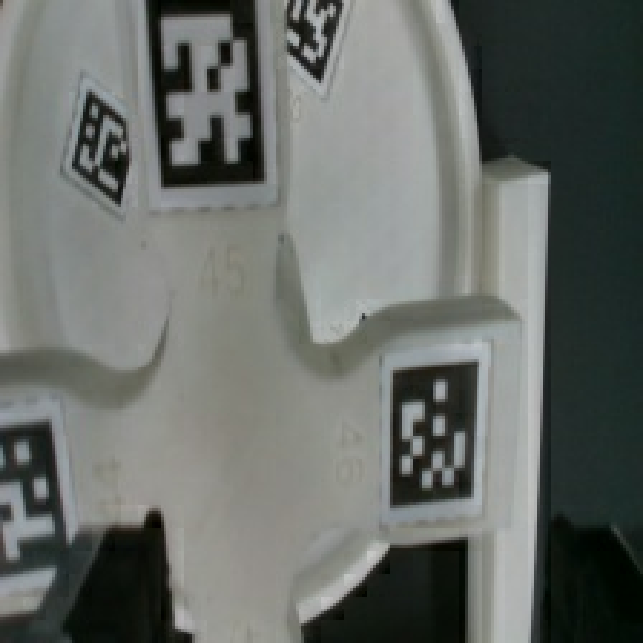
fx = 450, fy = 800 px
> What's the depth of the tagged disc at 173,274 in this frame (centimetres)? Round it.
Approximately 9 cm.
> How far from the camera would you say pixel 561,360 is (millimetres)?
Roughly 227 mm from the viewpoint.
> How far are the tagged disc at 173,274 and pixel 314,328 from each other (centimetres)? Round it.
Straight line: 12 cm.
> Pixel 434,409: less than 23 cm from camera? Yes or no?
Yes
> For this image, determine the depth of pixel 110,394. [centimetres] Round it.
About 10 cm from the camera.
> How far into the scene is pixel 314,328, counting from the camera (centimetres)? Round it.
Somewhere near 21 cm.
